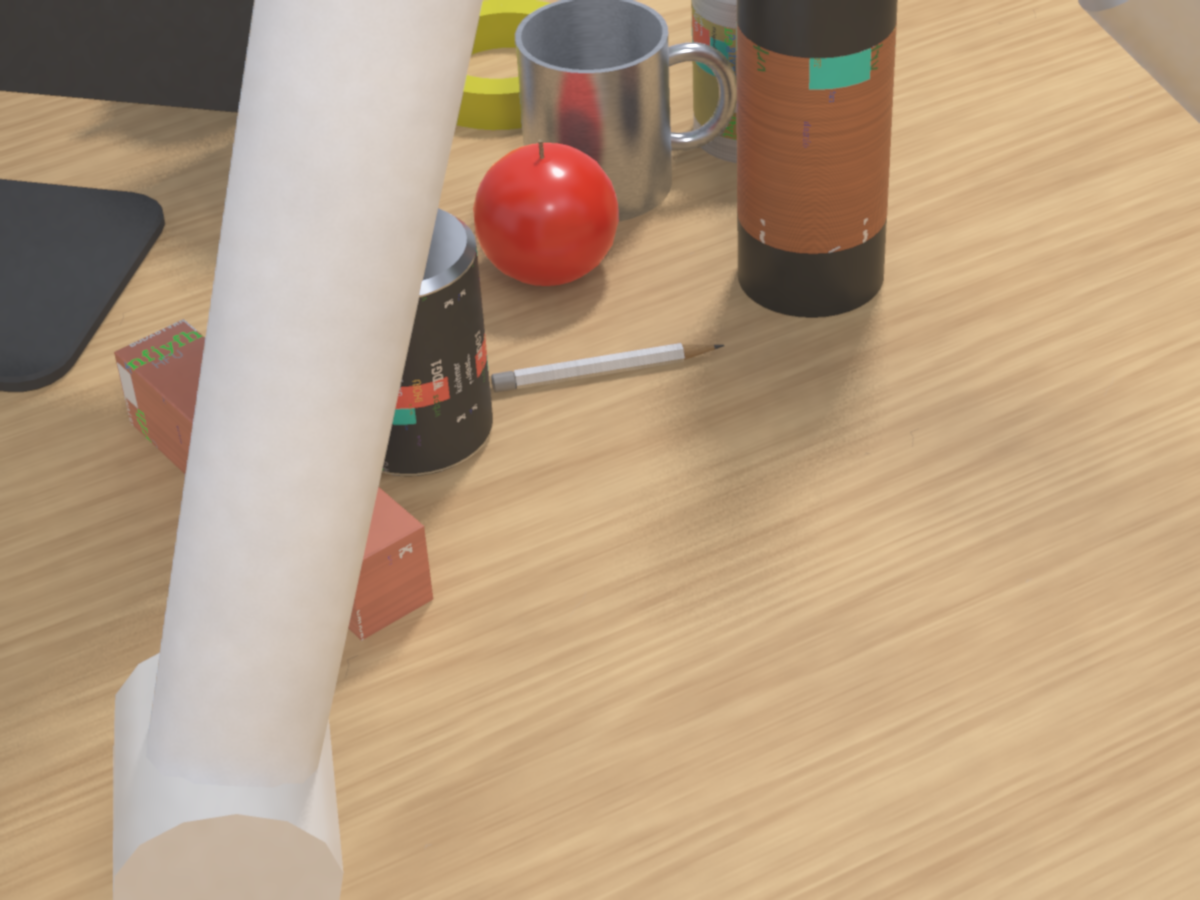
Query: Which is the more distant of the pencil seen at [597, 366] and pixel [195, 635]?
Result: pencil seen at [597, 366]
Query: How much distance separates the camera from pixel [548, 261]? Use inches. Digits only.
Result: 43.9
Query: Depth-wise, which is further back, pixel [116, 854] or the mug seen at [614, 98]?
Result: mug seen at [614, 98]
